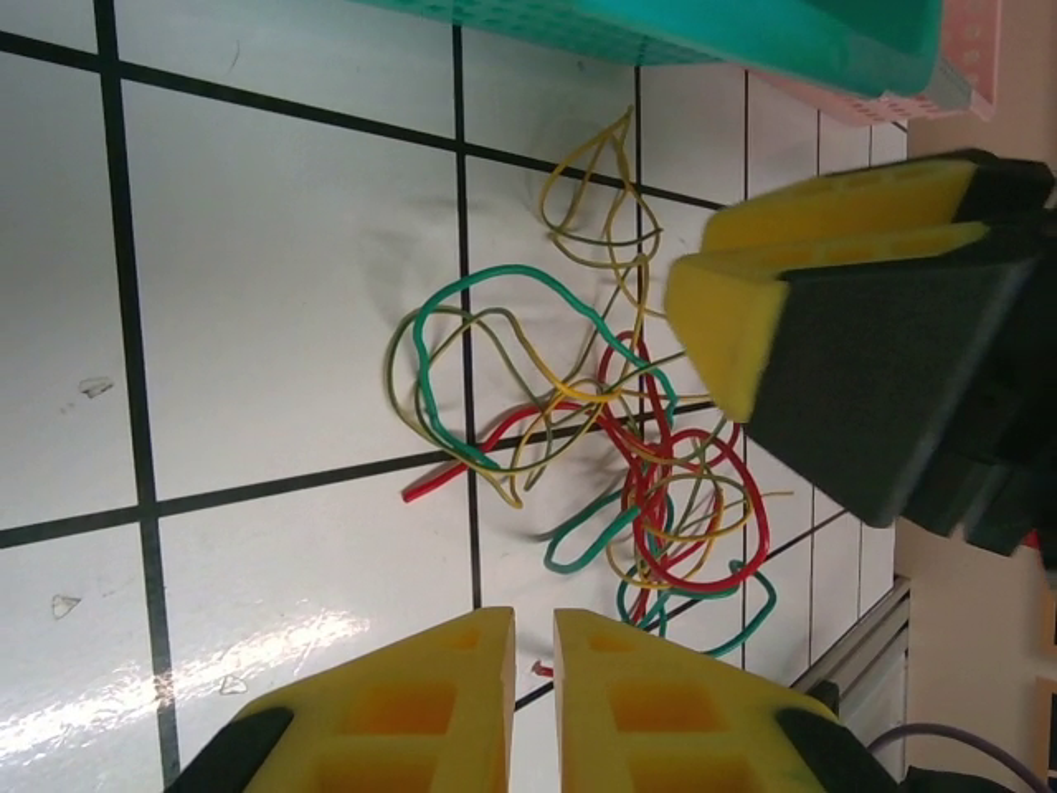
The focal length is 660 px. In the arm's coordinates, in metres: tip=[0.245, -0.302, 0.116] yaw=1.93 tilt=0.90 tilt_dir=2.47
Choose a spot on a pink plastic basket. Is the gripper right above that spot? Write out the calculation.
Pink plastic basket: at (963, 83)
Where the gripper would land: (228, 521)
Gap right in the image ~ 0.346 m
Gap up in the image ~ 0.191 m
Image right, in the arm's axes = (cos(yaw), sin(yaw)) = (cos(1.93), sin(1.93)) = (-0.352, 0.936)
Image up, in the arm's axes = (-sin(yaw), cos(yaw)) = (-0.936, -0.352)
Move = gap right * image right + gap up * image up = 0.346 * (-0.352, 0.936) + 0.191 * (-0.936, -0.352) = (-0.301, 0.257) m
Target = tip + move = (0.245, -0.302) + (-0.301, 0.257) = (-0.056, -0.045) m
Distance to move = sqrt((-0.301)**2 + 0.257**2) = 0.396 m
Lined up (within 0.02 m)? 0.396 >= 0.02, so no
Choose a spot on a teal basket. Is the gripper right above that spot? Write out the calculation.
Teal basket: at (867, 48)
Where the gripper would land: (228, 521)
Gap right in the image ~ 0.129 m
Gap up in the image ~ 0.127 m
Image right, in the arm's axes = (cos(yaw), sin(yaw)) = (cos(1.93), sin(1.93)) = (-0.352, 0.936)
Image up, in the arm's axes = (-sin(yaw), cos(yaw)) = (-0.936, -0.352)
Move = gap right * image right + gap up * image up = 0.129 * (-0.352, 0.936) + 0.127 * (-0.936, -0.352) = (-0.164, 0.076) m
Target = tip + move = (0.245, -0.302) + (-0.164, 0.076) = (0.081, -0.226) m
Distance to move = sqrt((-0.164)**2 + 0.076**2) = 0.181 m
Lined up (within 0.02 m)? 0.181 >= 0.02, so no
